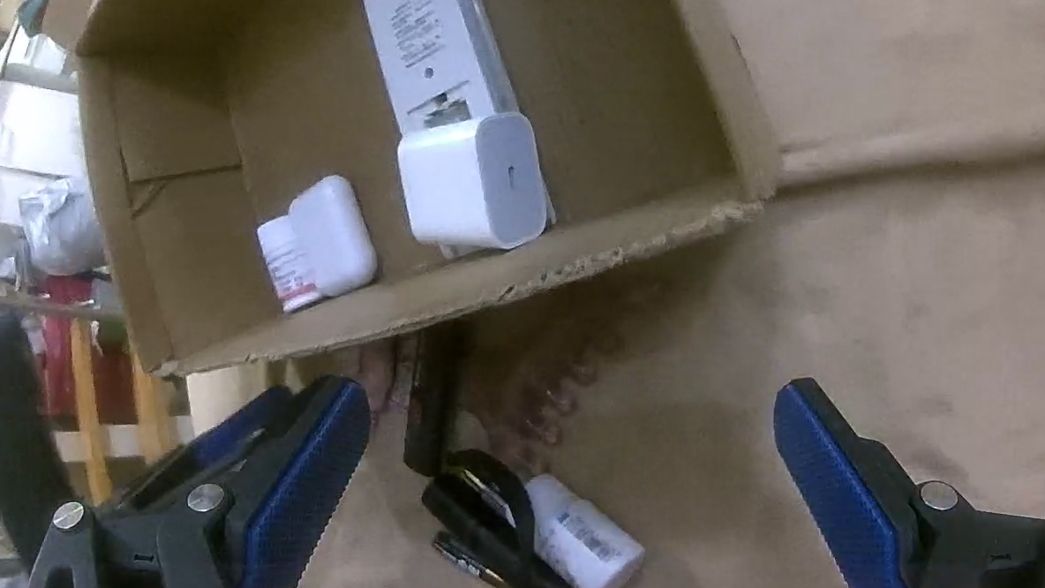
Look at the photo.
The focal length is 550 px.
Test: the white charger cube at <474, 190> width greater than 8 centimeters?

No.

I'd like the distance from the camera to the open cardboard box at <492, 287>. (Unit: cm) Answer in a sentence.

In this image, the depth of the open cardboard box at <492, 287> is roughly 12.0 centimeters.

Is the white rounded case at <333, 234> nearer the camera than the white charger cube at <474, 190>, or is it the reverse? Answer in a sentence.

Out of the white rounded case at <333, 234> and the white charger cube at <474, 190>, closest to the camera is the white charger cube.

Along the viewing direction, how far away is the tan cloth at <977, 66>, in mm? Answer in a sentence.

The range from the camera to the tan cloth at <977, 66> is 133 millimeters.

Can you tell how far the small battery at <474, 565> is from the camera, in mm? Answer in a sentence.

Along the camera's viewing axis, the small battery at <474, 565> is 194 millimeters out.

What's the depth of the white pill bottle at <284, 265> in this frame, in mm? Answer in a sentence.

Along the camera's viewing axis, the white pill bottle at <284, 265> is 250 millimeters out.

